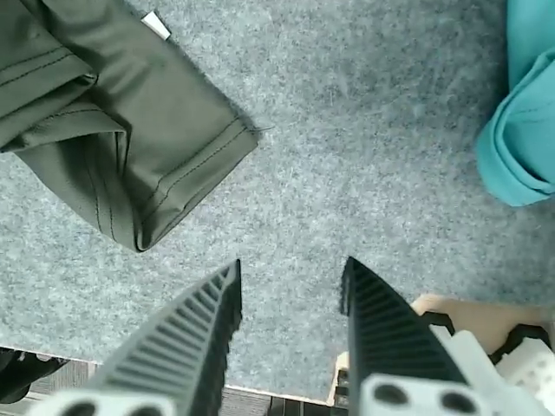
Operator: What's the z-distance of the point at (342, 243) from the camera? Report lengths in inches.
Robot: 8.8
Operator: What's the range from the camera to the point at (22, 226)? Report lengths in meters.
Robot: 0.237
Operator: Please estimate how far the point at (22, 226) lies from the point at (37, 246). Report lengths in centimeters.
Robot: 1.5
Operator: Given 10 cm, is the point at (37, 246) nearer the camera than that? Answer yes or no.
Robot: No
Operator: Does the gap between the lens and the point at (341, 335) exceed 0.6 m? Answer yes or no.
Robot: No
